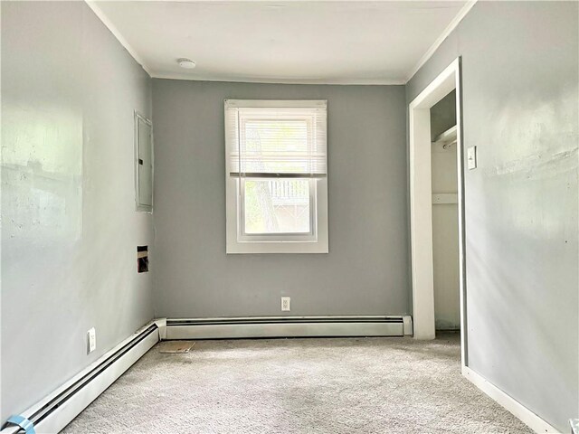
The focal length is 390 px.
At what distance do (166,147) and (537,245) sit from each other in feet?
8.94

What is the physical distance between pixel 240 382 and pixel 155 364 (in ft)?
2.25

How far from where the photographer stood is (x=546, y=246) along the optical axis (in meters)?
1.60

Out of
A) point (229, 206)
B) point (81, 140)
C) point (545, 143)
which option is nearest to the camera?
point (545, 143)

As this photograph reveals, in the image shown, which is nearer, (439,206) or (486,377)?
(486,377)

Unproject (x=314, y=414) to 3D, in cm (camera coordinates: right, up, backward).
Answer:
(12, -93, -186)

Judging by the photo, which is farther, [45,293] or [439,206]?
[439,206]

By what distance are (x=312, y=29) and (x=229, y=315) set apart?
225 cm

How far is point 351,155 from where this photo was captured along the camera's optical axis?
3.37 m

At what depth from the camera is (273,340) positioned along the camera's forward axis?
3.17m

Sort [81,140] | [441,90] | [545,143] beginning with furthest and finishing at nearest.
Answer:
[441,90] → [81,140] → [545,143]

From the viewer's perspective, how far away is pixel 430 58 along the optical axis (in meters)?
2.83

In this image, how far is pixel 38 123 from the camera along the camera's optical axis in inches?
65.4

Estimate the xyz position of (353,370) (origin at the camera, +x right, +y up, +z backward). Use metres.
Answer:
(0.40, -0.96, -2.47)

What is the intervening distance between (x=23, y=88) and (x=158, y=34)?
3.91ft

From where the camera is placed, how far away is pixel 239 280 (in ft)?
10.8

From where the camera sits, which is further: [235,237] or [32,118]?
[235,237]

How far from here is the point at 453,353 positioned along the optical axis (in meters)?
2.77

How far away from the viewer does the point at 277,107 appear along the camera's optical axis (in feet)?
10.9

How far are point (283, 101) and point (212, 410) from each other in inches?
94.6

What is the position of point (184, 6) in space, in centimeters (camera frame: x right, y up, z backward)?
(-59, 118, -221)

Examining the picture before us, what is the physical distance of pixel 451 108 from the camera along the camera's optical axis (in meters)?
3.60

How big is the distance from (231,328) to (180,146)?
1572 millimetres
